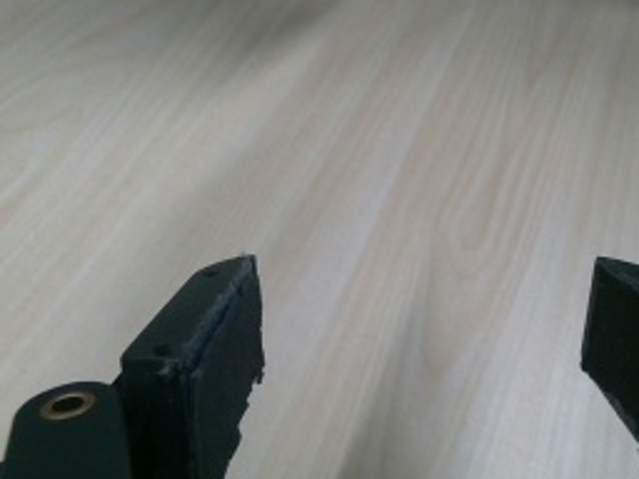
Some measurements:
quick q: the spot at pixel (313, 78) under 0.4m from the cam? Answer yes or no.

yes

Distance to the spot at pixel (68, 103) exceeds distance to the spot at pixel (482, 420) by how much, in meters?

0.070m

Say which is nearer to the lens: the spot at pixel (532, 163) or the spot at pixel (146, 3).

the spot at pixel (532, 163)

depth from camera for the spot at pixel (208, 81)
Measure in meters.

0.239m

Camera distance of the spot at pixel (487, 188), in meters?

0.211m

